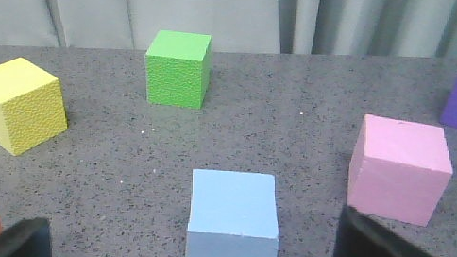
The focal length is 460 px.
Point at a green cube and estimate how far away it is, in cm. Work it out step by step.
Location: (178, 59)
Opposite edges: (173, 105), (181, 32)
Apparent size = √((181 - 173)² + (105 - 32)²) = 73 px
Actual size ≈ 8.2 cm
Depth = focal length × actual size / apparent size = 460 × 8.2 / 73 = 51.7 cm
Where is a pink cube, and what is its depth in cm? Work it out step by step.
Location: (399, 174)
Opposite edges: (389, 217), (411, 122)
Apparent size = √((411 - 389)² + (217 - 122)²) = 98 px
Actual size ≈ 8.1 cm
Depth = focal length × actual size / apparent size = 460 × 8.1 / 98 = 38.0 cm
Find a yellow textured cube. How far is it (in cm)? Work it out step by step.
Location: (15, 95)
Opposite edges: (4, 64), (35, 145)
Apparent size = √((35 - 4)² + (145 - 64)²) = 87 px
Actual size ≈ 8.4 cm
Depth = focal length × actual size / apparent size = 460 × 8.4 / 87 = 44.4 cm
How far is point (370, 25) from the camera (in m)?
0.629
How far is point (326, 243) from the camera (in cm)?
36.4
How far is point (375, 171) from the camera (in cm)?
36.3
